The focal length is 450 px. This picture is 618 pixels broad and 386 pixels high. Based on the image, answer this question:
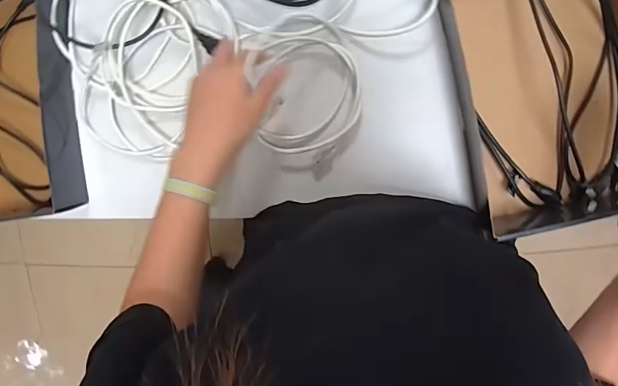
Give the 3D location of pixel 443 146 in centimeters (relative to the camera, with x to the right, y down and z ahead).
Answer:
(15.1, -5.3, 49.1)

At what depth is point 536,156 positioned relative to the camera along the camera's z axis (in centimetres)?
48.4

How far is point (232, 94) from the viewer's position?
0.408 m

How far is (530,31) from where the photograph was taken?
0.453 meters

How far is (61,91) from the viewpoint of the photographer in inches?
20.87

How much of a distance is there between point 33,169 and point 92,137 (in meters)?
0.117

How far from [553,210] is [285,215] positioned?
314 mm

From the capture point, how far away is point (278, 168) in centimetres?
51.2

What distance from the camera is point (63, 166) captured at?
21.44 inches

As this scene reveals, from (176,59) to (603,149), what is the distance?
527 mm

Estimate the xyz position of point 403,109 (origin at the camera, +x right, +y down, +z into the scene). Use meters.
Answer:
(0.104, -0.092, 0.488)

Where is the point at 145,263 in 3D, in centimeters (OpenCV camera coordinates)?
(-14.2, 6.1, 37.2)

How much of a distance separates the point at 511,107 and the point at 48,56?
0.586m

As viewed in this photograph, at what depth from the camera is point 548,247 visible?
1.102 meters

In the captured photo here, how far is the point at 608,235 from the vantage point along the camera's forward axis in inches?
42.15

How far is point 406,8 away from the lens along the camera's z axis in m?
0.480

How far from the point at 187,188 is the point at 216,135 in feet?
0.175
